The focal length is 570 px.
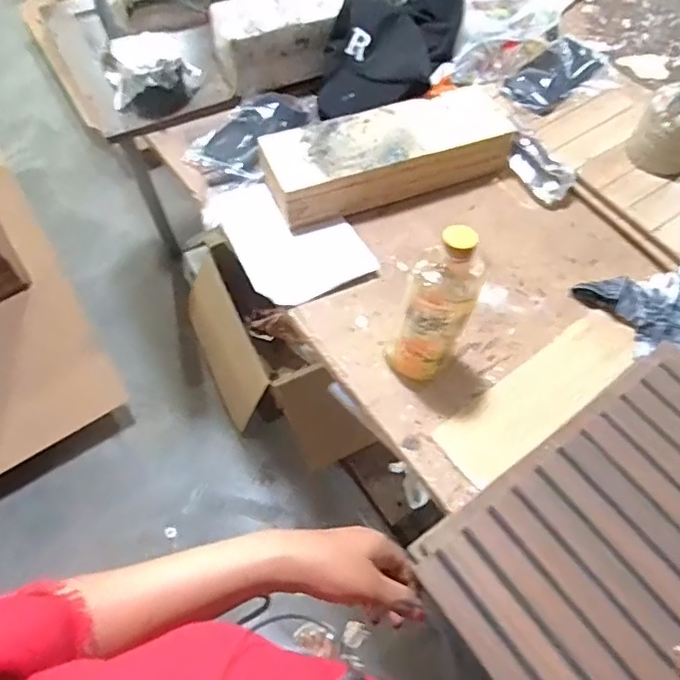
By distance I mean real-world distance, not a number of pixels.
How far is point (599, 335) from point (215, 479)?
42.62 inches

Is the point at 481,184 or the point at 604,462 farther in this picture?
the point at 481,184

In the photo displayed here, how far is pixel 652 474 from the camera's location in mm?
562

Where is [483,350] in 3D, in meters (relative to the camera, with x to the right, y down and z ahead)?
(0.174, 0.013, 0.697)

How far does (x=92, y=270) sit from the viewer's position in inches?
76.48

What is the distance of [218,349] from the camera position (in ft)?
5.165

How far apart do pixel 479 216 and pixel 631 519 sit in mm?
454

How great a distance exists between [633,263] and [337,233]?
15.80 inches

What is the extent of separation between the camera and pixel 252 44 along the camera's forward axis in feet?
2.707

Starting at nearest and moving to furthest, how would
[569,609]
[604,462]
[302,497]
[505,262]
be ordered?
[569,609], [604,462], [505,262], [302,497]

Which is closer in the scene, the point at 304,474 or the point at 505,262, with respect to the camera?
the point at 505,262

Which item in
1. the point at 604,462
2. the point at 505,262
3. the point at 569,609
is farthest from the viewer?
the point at 505,262

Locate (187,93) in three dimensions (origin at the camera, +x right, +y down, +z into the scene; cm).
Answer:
(-24.0, -38.9, 88.4)

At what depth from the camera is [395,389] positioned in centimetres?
66.4

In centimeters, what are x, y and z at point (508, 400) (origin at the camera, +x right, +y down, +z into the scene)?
(19.1, 6.9, 65.3)

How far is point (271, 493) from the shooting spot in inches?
58.60

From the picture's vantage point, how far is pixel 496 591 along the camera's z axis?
1.624 ft

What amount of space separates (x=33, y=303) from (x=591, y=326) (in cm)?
151.7

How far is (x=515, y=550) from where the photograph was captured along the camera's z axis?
512 millimetres

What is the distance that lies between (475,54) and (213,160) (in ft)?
1.467

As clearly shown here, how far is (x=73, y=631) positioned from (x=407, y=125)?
69.3 cm

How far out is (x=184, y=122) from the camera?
2.958 feet

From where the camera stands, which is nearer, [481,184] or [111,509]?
[481,184]
